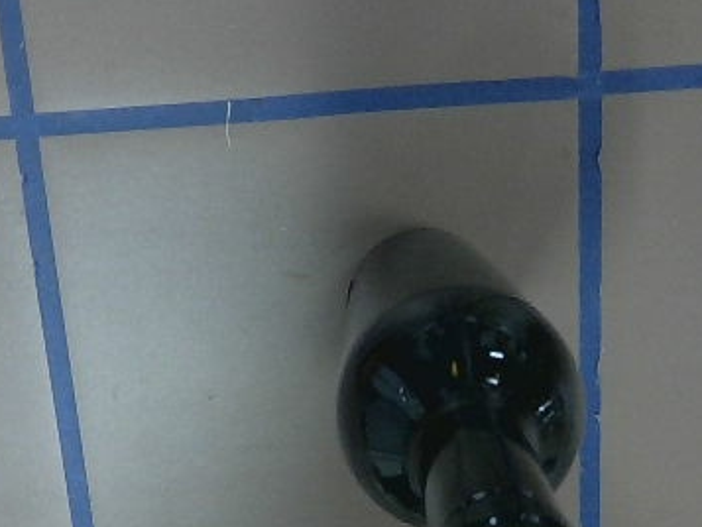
point <478, 392> / point <559, 248> distance (centimeters) = 18.6
depth of point <478, 392> (centimeters) = 22.9
point <598, 32> distance to camera (centimeters) = 38.4
distance camera to point <201, 6> (centimeters) = 38.3
